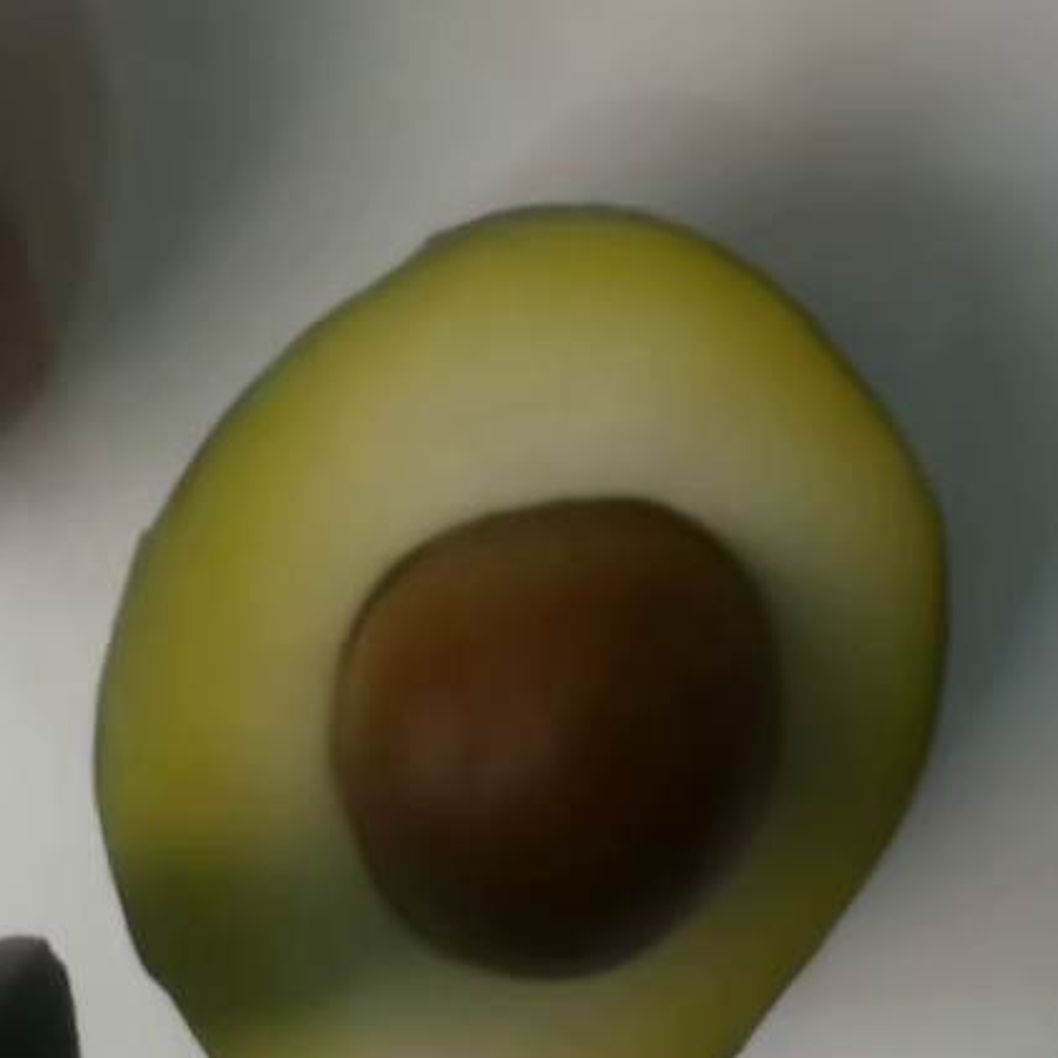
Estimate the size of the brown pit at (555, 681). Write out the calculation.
Actual size ≈ 3.6 cm
Opposite edges: (555, 503), (555, 973)
Size in pixels = 973 - 503 = 470 px
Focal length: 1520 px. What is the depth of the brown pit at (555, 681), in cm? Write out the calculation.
Distance from the camera = focal length · actual size / size in pixels = 1520 · 3.6 / 470 = 11.6 cm
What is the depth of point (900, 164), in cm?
14.9
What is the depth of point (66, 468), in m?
0.166
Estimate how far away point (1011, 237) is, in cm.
15.0
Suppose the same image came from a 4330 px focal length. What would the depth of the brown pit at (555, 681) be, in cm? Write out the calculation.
Distance from the camera = focal length · actual size / size in pixels = 4330 · 3.6 / 470 = 33.2 cm
